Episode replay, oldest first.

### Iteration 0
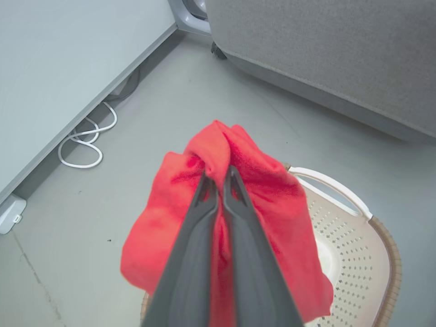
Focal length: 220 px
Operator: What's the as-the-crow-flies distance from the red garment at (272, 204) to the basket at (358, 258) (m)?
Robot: 0.296m
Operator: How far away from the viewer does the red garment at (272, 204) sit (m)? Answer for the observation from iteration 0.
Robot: 0.103m
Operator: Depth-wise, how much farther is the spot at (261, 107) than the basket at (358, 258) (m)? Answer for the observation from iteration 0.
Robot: 0.256m

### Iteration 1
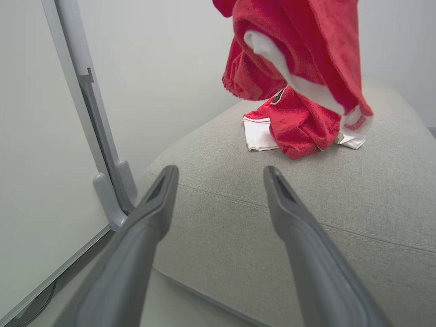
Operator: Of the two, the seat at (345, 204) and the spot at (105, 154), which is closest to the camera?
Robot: The seat at (345, 204)
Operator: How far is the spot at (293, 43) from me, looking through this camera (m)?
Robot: 0.134m
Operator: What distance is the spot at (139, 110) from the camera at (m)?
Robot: 0.714m
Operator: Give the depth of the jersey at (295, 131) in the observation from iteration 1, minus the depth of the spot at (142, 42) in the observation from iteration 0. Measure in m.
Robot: -0.278m
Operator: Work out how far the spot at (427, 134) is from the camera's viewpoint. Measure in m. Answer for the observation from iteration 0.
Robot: 0.327m

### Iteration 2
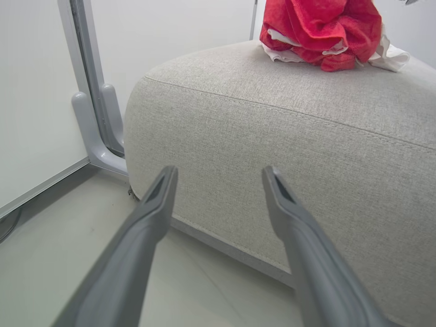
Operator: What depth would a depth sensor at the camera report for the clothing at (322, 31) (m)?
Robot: 0.255m
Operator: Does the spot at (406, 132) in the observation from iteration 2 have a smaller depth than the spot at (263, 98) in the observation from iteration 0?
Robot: Yes
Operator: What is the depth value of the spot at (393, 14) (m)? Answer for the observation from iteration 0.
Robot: 0.244m
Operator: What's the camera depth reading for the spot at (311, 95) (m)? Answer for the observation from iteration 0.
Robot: 0.450m
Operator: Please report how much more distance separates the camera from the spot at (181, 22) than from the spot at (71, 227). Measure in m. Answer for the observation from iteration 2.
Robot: 0.251m
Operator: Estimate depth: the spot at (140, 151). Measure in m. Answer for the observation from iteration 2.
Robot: 0.357m
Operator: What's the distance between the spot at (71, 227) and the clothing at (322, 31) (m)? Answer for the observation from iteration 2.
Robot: 0.596m
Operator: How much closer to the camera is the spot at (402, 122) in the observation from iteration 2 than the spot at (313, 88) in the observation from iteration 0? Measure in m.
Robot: 0.215m
